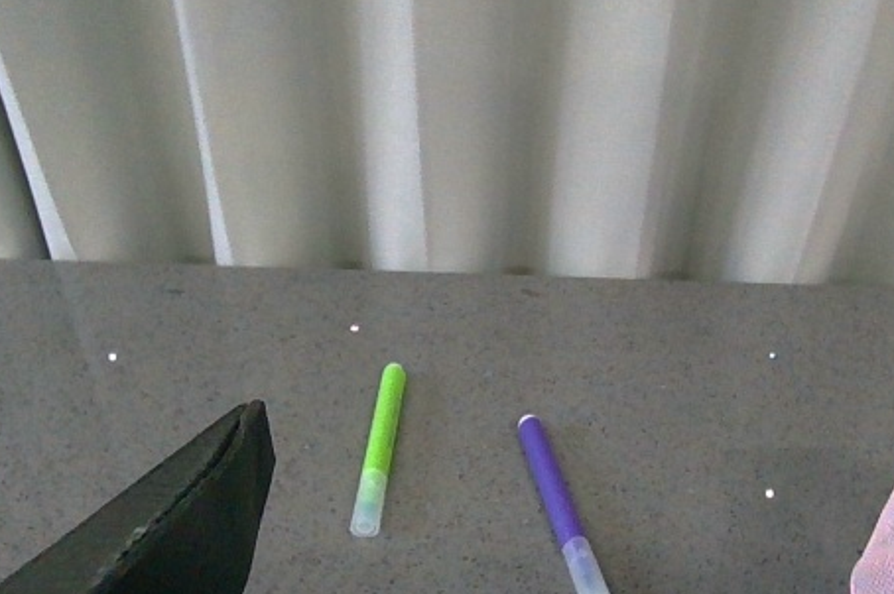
offset to the purple pen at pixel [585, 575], gripper frame:
0.03 m right; 0.27 m down; 0.19 m forward
